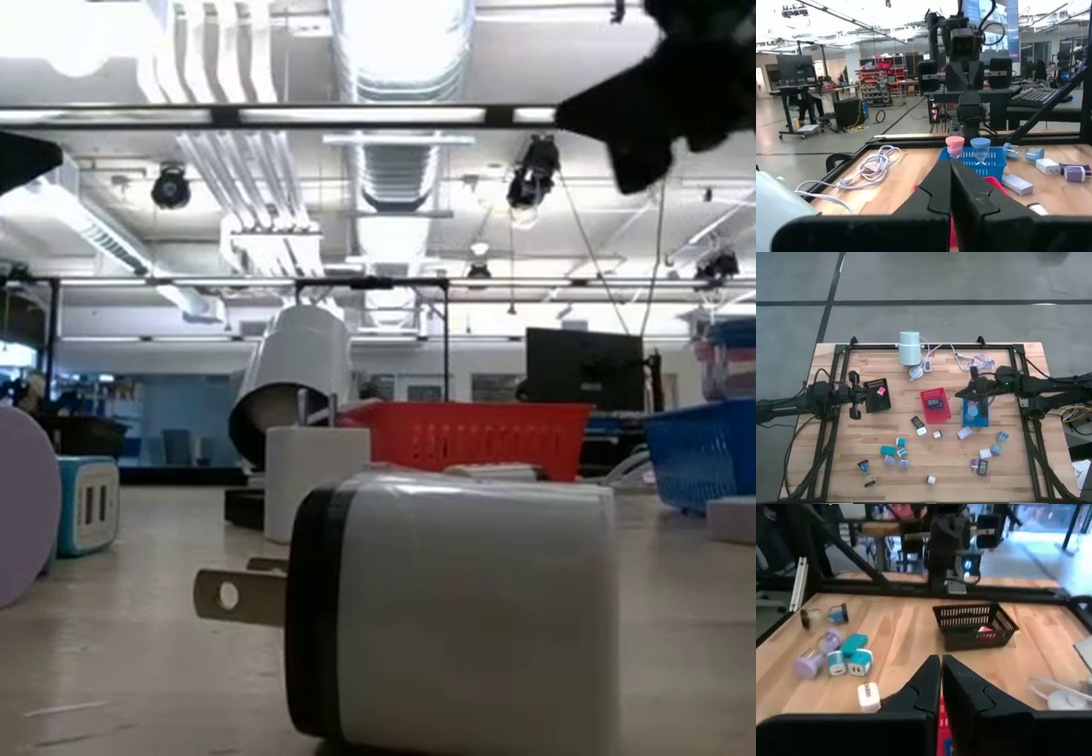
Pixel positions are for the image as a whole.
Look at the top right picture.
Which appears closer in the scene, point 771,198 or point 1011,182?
point 771,198

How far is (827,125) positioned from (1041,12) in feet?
15.14

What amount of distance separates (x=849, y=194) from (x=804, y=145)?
11.587 feet

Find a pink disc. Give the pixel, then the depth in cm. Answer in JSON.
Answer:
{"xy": [954, 143], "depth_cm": 50.7}

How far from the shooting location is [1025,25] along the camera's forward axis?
4.32 m

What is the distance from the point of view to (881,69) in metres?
5.08

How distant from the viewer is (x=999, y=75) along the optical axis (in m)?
0.46

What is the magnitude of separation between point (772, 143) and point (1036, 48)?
5.10m

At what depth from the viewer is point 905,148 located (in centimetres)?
78.3

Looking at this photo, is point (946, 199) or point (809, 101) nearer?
point (946, 199)

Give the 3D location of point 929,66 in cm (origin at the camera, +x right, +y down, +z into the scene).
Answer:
(1.2, -12.0, 46.0)

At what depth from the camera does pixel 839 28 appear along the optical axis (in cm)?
487.6

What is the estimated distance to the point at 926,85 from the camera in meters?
0.47

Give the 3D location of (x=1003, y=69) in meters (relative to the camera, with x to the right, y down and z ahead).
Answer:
(0.161, -0.114, 0.454)

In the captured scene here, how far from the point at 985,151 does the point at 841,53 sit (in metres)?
5.25

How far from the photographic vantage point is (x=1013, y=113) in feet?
3.29

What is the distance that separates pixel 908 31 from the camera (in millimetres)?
4930

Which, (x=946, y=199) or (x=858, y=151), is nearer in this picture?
(x=946, y=199)
